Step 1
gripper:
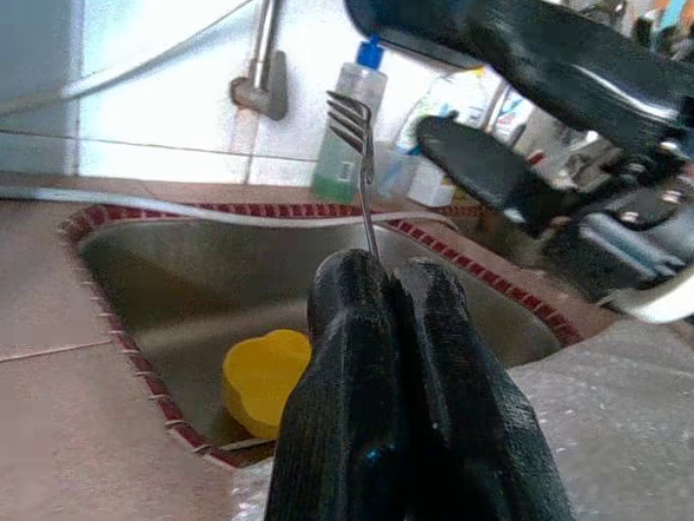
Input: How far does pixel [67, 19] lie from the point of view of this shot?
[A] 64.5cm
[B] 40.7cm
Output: [B]
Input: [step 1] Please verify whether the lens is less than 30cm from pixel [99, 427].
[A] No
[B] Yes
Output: [B]
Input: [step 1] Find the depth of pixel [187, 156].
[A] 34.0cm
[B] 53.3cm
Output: [B]
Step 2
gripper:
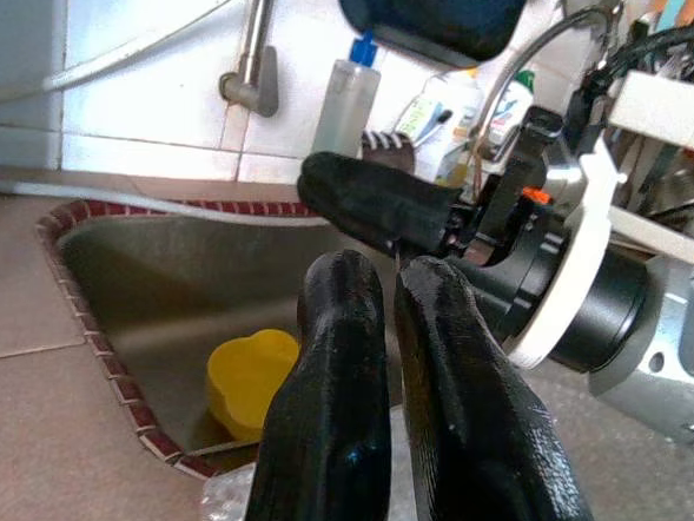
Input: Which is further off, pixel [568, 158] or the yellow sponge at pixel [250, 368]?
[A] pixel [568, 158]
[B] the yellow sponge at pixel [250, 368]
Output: [B]
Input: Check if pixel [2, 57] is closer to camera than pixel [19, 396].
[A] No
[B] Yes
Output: [A]
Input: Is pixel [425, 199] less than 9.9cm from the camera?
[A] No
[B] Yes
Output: [A]
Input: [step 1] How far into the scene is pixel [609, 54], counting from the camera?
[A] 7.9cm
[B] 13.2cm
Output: [B]
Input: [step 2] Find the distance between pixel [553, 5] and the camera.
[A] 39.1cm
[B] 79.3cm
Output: [B]
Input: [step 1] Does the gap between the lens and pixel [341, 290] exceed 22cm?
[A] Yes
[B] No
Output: [B]
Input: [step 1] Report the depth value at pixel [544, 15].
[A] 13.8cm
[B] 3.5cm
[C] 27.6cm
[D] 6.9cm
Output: [A]
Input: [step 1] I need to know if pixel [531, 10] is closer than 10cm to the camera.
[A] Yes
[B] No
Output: [B]
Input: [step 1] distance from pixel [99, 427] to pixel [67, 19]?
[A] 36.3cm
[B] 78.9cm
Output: [A]
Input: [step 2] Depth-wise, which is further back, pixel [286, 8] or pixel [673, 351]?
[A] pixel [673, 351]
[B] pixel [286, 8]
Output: [B]
